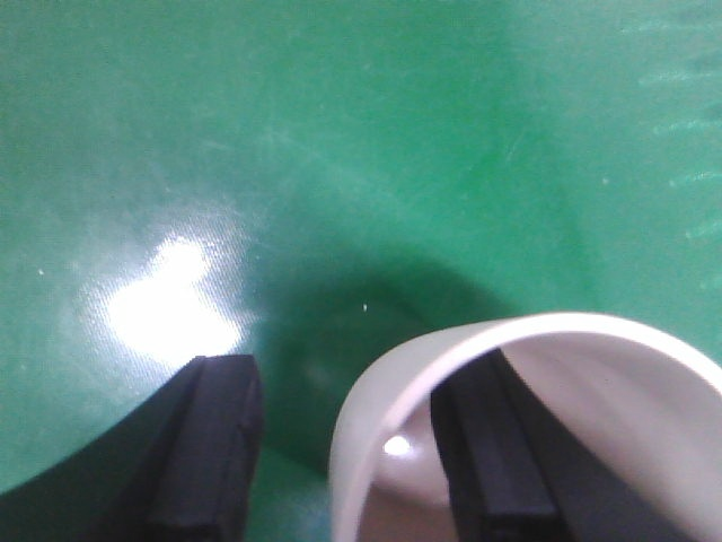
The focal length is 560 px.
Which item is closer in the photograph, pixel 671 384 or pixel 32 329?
pixel 671 384

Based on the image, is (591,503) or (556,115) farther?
(556,115)

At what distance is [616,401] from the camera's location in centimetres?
13.3

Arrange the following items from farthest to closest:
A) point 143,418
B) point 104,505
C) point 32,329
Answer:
point 32,329 > point 143,418 > point 104,505

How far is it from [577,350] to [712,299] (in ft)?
0.369

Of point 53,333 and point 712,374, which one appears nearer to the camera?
point 712,374

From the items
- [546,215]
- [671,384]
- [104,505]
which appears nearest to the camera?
[104,505]

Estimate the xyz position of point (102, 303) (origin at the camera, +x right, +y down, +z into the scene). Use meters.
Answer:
(-0.083, 0.019, 0.190)

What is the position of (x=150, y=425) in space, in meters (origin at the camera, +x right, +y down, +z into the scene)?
(-0.030, 0.027, 0.085)

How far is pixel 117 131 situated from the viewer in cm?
19.7

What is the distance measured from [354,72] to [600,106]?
0.096 metres

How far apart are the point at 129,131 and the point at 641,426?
7.05 inches

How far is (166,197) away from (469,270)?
11.1 cm

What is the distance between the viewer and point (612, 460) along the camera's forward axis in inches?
5.37

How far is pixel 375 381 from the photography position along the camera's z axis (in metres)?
0.128

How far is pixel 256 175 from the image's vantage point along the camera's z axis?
0.200 metres

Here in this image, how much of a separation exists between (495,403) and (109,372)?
14.3 centimetres

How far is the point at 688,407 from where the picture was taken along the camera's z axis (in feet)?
0.354

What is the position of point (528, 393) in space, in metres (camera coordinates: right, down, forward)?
(0.030, 0.025, 0.093)

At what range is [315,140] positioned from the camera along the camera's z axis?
0.203 metres

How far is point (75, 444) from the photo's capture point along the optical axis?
0.184m

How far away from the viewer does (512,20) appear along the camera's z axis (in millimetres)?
217

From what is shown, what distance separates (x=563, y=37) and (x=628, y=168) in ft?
0.186
